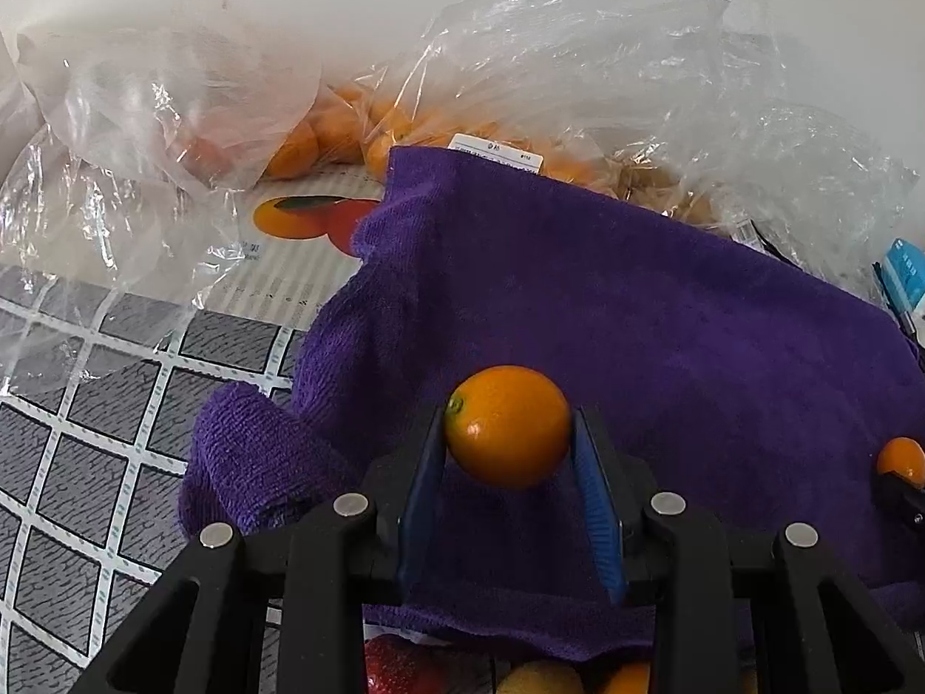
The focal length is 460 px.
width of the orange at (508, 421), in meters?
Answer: 0.032 meters
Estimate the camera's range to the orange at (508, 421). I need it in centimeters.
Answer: 10.6 centimeters
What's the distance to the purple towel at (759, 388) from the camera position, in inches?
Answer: 8.1 inches
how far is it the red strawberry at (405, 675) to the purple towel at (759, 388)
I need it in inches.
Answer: 8.0 inches
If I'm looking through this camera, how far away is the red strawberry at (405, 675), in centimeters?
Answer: 8.0 centimeters
